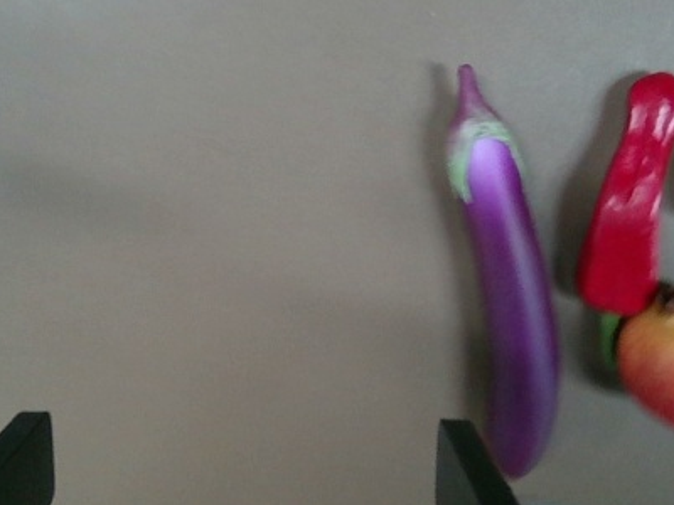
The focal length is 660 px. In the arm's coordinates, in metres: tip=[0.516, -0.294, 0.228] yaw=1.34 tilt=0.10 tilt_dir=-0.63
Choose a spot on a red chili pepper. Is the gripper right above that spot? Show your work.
Red chili pepper: at (620, 253)
Spot straight below the gripper: (284, 241)
Error right in the image ≈ 0.188 m
Error up in the image ≈ -0.002 m
Image right, in the arm's axes = (cos(yaw), sin(yaw)) = (cos(1.34), sin(1.34)) = (0.229, 0.973)
Image up, in the arm's axes = (-sin(yaw), cos(yaw)) = (-0.973, 0.229)
Move = error right × image right + error up × image up = 0.188 × (0.229, 0.973) + (-0.002) × (-0.973, 0.229) = (0.045, 0.182) m
Target = tip + move = (0.516, -0.294) + (0.045, 0.182) = (0.561, -0.112) m
Distance to move = √(0.045² + 0.182²) = 0.187 m
Lined up (within 0.02 m)? 0.187 ≥ 0.02, so no
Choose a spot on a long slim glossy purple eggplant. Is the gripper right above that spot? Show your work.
Long slim glossy purple eggplant: at (481, 152)
Spot straight below the gripper: (284, 241)
Error right in the image ≈ 0.107 m
Error up in the image ≈ 0.056 m
Image right, in the arm's axes = (cos(yaw), sin(yaw)) = (cos(1.34), sin(1.34)) = (0.229, 0.973)
Image up, in the arm's axes = (-sin(yaw), cos(yaw)) = (-0.973, 0.229)
Move = error right × image right + error up × image up = 0.107 × (0.229, 0.973) + 0.056 × (-0.973, 0.229) = (-0.030, 0.117) m
Target = tip + move = (0.516, -0.294) + (-0.030, 0.117) = (0.486, -0.177) m
Distance to move = √((-0.030)² + 0.117²) = 0.121 m
Lined up (within 0.02 m)? 0.121 ≥ 0.02, so no
